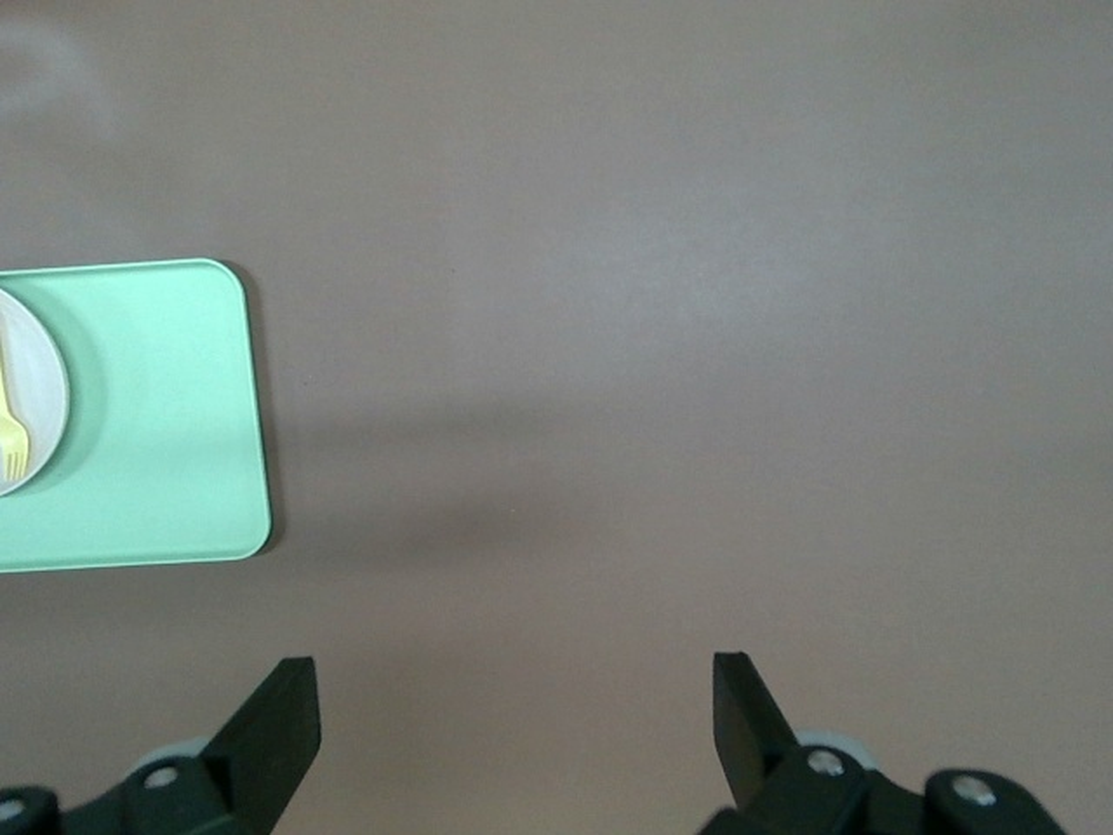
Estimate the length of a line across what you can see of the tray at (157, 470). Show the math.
True span ~ 26.7 cm
Opposite edges: (121, 265), (136, 564)
Span in the image = sqrt((136 - 121)**2 + (564 - 265)**2) = 299 px
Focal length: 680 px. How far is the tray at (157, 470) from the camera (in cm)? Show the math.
Distance = focal length * true span / span in the image = 680 * 26.7 / 299 = 60.7 cm
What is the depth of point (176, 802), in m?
0.097
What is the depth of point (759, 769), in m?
0.115
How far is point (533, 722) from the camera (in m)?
0.625
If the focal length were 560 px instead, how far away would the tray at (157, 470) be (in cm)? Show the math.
Distance = focal length * true span / span in the image = 560 * 26.7 / 299 = 50.0 cm
